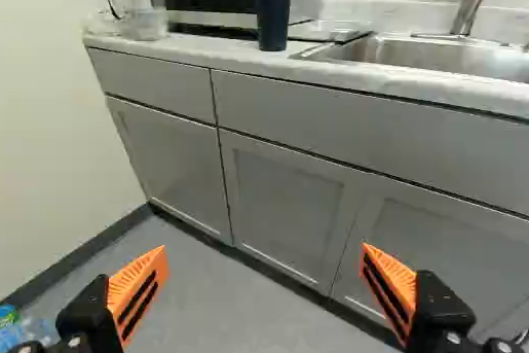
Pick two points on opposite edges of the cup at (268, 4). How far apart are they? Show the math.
Actual span ~ 7.7 cm
Edge pixels: (255, 4), (289, 6)
Apparent span = sqrt((289 - 255)**2 + (6 - 4)**2) = 34 px
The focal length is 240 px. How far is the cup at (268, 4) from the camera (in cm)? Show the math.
Distance from the camera = focal length * actual span / apparent span = 240 * 7.7 / 34 = 54.4 cm
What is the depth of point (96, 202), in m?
1.05
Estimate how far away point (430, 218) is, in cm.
53.5
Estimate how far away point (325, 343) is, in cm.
87.9
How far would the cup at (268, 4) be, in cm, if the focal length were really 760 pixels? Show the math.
Distance from the camera = focal length * actual span / apparent span = 760 * 7.7 / 34 = 172.1 cm
